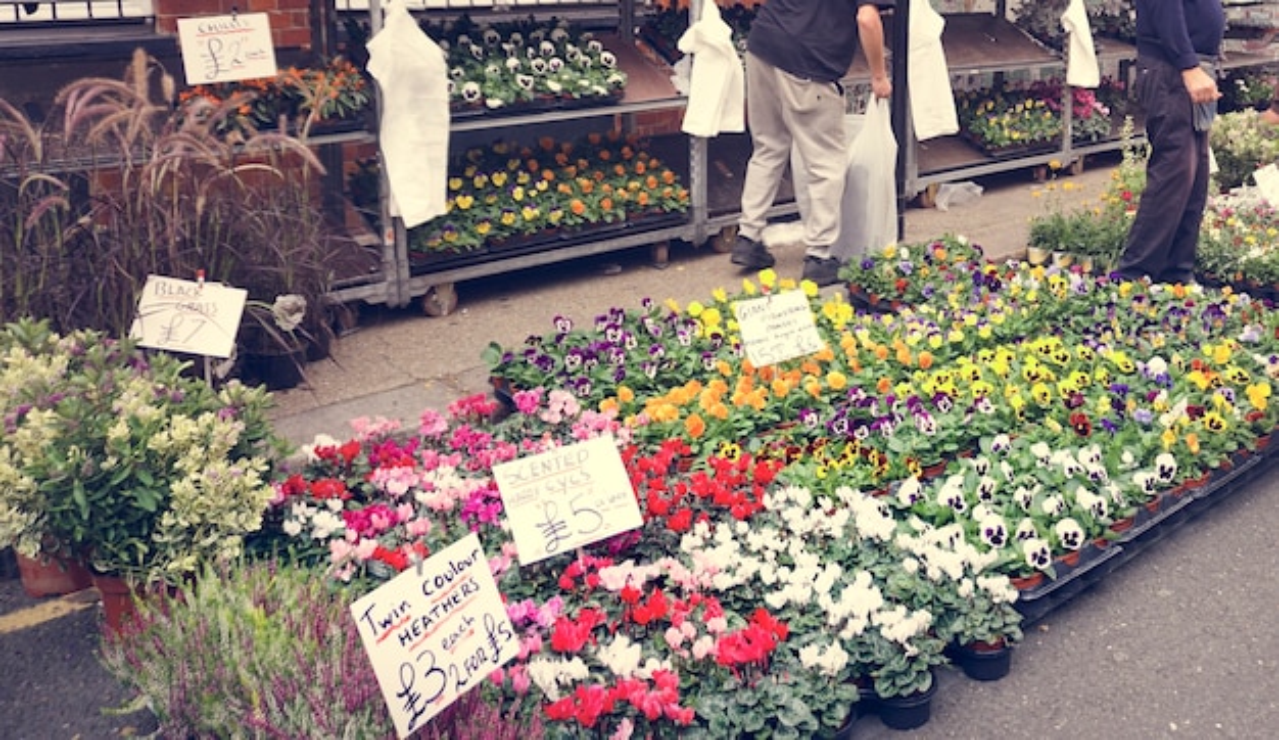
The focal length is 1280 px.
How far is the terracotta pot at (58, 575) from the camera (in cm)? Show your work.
Endpoints: (19, 575), (91, 581)
True span ≈ 22.5 cm
Span in pixels = √((91 − 19)² + (581 − 575)²) = 72 px
Distance = focal length × true span / span in pixels = 1280 × 22.5 / 72 = 400.0 cm
